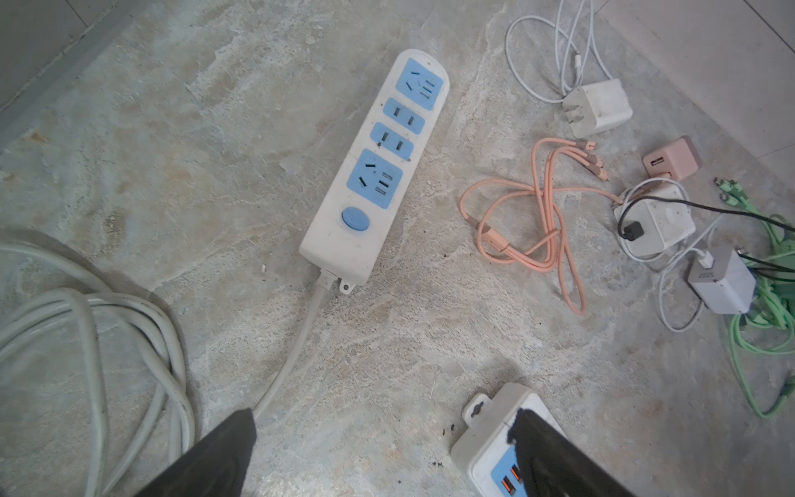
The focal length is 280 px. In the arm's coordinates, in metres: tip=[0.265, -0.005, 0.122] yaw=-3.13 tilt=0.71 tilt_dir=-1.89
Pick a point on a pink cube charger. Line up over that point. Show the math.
Pink cube charger: at (670, 159)
Going straight down, the gripper lands at: (338, 369)
Offset right in the image ≈ 0.361 m
Offset up in the image ≈ 0.196 m
Image right, in the arm's axes = (cos(yaw), sin(yaw)) = (cos(-3.13), sin(-3.13)) = (-1.000, -0.012)
Image up, in the arm's axes = (-sin(yaw), cos(yaw)) = (0.012, -1.000)
Move = offset right × image right + offset up × image up = 0.361 × (-1.000, -0.012) + 0.196 × (0.012, -1.000) = (-0.359, -0.200) m
Goal = tip + move = (0.265, -0.005) + (-0.359, -0.200) = (-0.094, -0.205) m
Length of the move = √((-0.359)² + (-0.200)²) = 0.411 m
Lined up already (within 0.02 m)? 0.411 ≥ 0.02, so no
